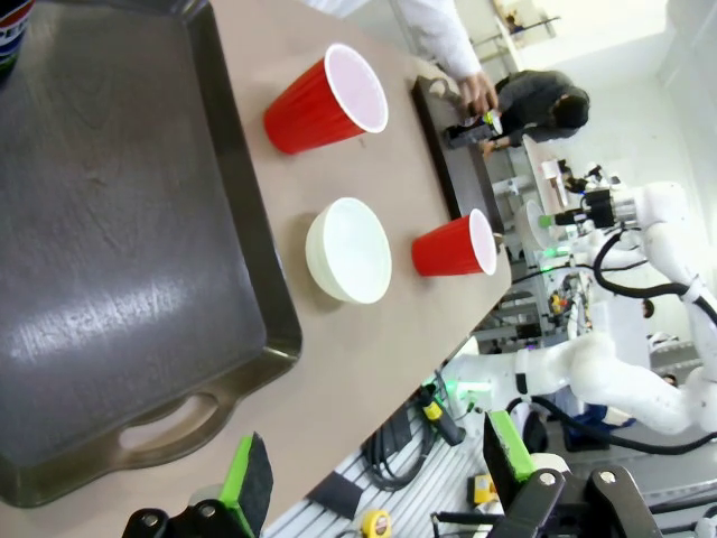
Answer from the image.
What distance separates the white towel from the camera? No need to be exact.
I don't see a white towel.
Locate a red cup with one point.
x=325, y=101
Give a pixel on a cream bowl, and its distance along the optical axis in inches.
x=351, y=250, 17 in
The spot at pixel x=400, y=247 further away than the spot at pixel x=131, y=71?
yes
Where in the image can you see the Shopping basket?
I'd need a view that shows the Shopping basket, and this one doesn't.
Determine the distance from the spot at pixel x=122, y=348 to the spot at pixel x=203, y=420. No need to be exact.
3 in
